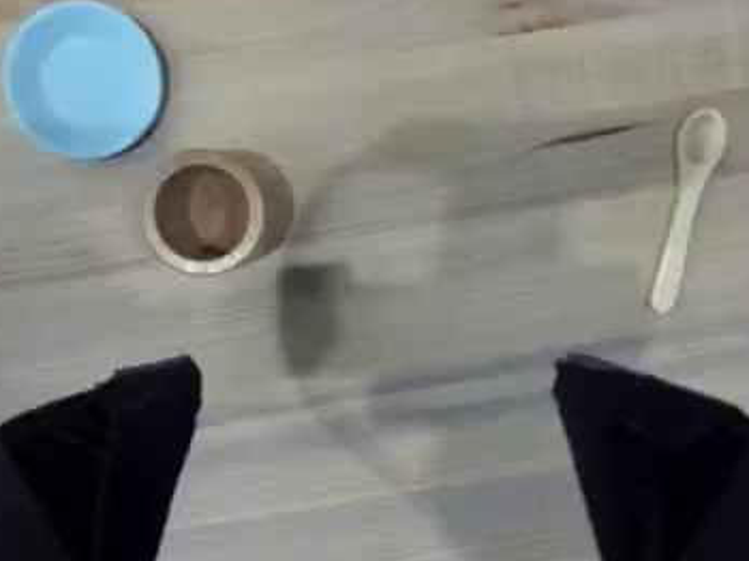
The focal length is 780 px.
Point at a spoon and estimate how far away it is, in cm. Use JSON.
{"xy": [688, 204], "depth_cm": 42.1}
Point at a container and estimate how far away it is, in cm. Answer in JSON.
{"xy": [215, 210], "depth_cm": 38.3}
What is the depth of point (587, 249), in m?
0.427
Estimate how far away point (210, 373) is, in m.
0.426
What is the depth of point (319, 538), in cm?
44.0
